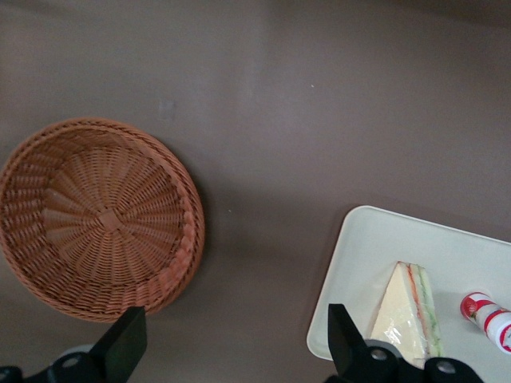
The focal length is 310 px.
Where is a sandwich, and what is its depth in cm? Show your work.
Position in the image: (407, 314)
Edges: (381, 302), (438, 323)
Span in the image = √((438 - 381)² + (323 - 302)²) = 61 px
Physical span ≈ 8.7 cm
Distance = focal length · physical span / span in the image = 310 · 8.7 / 61 = 44.2 cm
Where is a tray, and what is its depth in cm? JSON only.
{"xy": [375, 239], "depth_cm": 48.2}
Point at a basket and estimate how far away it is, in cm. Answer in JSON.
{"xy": [104, 215], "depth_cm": 46.7}
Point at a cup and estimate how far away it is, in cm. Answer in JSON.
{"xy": [487, 311], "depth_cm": 44.4}
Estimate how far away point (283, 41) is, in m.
0.434
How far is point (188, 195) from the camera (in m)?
0.414
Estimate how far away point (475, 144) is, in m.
0.456
